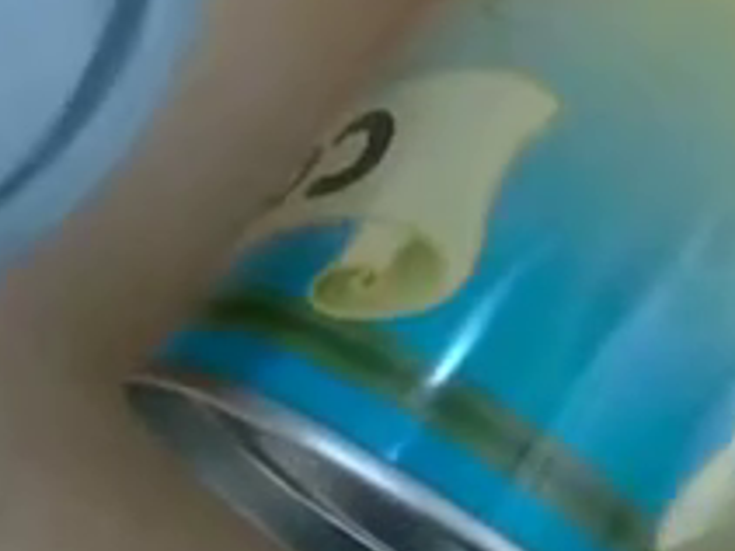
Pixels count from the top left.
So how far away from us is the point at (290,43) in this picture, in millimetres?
Approximately 151 mm

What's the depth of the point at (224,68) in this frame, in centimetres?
Approximately 14.6 cm

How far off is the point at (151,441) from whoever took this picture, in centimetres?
Approximately 14.1 cm

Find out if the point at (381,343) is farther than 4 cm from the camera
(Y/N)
Y

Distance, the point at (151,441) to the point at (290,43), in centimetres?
Approximately 5.3 cm

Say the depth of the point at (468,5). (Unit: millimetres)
Approximately 121 mm

